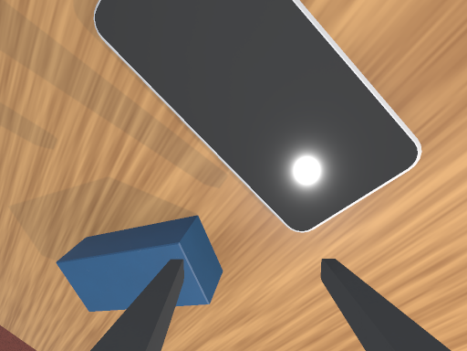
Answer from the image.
| the block left/right of gripper | left |
| the phone gripper-relative location (cm; count right and down and forward as positive) | 0.7, -7.7, 0.9 |
| point (173,349) left/right from fingers (cm; count right as positive) | -6.0 |
| jaw alignment to point (135,5) (cm; use signs: + is right and down) | -5.3, -11.9 |
| TCP centering move for point (310,321) (cm; use signs: + is right and down) | 4.4, 6.3 |
